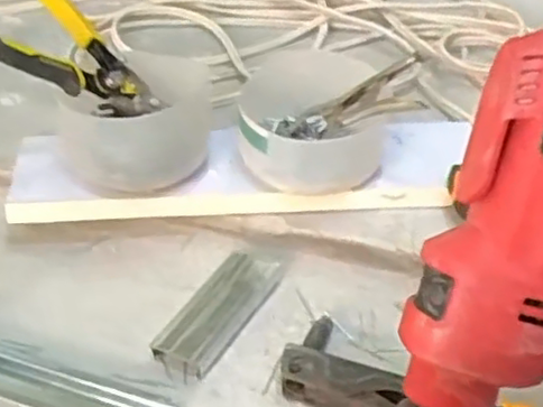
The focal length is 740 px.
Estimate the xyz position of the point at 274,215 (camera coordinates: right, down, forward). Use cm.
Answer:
(0.3, 1.2, 72.0)

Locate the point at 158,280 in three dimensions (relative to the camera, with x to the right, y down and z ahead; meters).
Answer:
(-0.107, 0.073, 0.695)

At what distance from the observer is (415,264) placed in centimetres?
70.2

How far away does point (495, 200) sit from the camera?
1.060ft

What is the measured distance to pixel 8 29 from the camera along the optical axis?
990mm

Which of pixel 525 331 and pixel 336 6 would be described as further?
pixel 336 6

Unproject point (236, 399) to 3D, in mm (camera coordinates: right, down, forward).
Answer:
(-29, 159, 597)

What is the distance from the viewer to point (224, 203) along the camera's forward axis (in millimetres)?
712

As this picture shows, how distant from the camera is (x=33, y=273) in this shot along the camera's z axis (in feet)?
2.256

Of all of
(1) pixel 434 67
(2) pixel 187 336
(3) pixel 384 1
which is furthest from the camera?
(3) pixel 384 1

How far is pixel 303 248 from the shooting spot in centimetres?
70.1

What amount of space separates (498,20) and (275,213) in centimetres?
48.6

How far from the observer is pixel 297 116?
0.782m

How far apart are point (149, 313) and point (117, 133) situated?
0.535 ft

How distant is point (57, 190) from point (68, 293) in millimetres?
98

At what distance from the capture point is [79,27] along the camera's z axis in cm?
71.8

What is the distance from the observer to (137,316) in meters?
0.660

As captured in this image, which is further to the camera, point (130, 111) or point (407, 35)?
point (407, 35)

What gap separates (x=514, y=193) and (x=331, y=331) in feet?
1.136

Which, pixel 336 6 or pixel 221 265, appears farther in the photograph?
pixel 336 6

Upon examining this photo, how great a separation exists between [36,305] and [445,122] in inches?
18.11

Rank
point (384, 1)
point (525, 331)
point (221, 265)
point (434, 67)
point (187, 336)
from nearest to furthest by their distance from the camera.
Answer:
point (525, 331), point (187, 336), point (221, 265), point (434, 67), point (384, 1)

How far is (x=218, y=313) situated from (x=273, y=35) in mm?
479
